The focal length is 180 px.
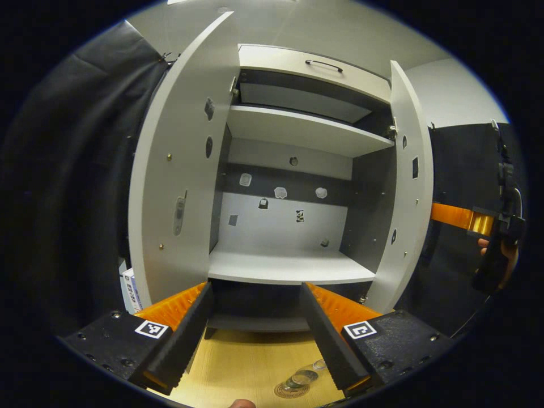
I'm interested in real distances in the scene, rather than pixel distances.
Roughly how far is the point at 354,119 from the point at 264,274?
2.330ft

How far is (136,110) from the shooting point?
47.7cm

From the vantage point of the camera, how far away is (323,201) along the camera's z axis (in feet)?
2.174

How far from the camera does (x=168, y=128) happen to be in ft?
0.416

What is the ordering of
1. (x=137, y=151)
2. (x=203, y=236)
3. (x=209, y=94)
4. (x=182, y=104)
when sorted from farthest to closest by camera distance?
(x=203, y=236) > (x=209, y=94) > (x=182, y=104) > (x=137, y=151)

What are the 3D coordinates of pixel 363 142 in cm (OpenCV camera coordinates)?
(28.1, -21.1, 47.3)

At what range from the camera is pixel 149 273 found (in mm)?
120

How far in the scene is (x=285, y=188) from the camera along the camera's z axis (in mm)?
647

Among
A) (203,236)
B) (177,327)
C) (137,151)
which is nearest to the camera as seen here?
(177,327)

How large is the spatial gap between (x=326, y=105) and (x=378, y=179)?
13.54 inches

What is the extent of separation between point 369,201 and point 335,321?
0.538 meters

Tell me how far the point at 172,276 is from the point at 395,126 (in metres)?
0.624

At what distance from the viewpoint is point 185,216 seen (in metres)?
0.208

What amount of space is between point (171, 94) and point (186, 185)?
12.3 cm

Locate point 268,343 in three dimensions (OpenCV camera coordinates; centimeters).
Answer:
(0.3, 49.1, 40.7)

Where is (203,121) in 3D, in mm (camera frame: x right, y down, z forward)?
(-91, -128, 210)

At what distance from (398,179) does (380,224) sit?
0.501ft

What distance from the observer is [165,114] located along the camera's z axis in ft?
0.377

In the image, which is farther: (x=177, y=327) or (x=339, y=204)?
(x=339, y=204)

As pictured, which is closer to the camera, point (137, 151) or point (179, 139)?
point (137, 151)

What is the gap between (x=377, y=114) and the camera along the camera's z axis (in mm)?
477

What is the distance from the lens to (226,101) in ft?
1.004

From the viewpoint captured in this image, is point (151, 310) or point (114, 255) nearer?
point (151, 310)
